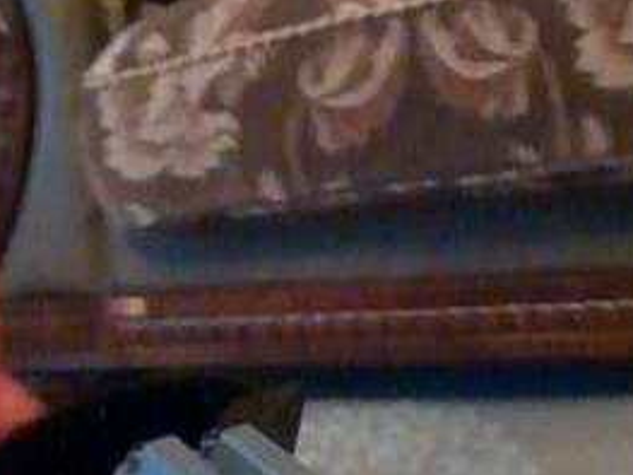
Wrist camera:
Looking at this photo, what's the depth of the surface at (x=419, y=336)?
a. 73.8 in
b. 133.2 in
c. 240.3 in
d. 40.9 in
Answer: d
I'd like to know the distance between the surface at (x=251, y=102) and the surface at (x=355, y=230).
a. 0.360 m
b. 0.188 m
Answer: b
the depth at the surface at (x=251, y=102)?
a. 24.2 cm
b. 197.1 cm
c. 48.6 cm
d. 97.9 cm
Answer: d
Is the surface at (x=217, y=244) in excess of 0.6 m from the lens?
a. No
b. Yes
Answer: b
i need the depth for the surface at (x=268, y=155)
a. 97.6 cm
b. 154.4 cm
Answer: a
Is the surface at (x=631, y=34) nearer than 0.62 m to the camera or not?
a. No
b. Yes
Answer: a
